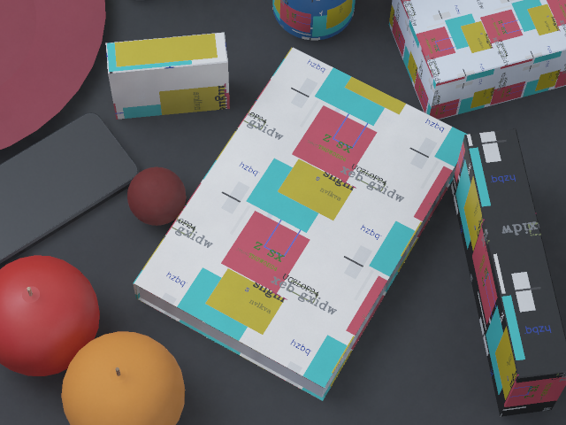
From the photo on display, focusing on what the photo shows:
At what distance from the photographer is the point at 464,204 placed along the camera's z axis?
3.456 ft

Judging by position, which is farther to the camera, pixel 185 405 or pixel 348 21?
pixel 348 21

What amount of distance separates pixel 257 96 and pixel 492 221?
0.231m

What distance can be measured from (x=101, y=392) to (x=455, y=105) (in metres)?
0.356

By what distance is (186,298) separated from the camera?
1024 mm

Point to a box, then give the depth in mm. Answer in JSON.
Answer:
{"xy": [509, 274], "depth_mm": 977}

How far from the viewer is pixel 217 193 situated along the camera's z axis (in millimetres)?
1060

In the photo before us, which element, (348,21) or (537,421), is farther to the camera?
(348,21)

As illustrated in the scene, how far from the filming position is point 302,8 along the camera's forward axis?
110.8cm

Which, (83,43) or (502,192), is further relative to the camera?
(83,43)

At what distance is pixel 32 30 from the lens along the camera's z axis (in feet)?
3.764

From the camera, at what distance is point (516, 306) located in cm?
96.7

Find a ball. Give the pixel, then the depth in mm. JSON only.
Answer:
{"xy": [156, 196], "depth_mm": 1045}

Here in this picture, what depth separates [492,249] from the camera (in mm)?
985

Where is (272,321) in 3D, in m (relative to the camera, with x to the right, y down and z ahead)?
(-0.007, 0.076, 1.017)

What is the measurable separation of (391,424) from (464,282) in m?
0.121

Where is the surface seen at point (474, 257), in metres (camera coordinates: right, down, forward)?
(0.136, 0.032, 1.041)

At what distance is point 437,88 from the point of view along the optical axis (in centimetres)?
107.4

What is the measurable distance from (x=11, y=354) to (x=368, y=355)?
250mm
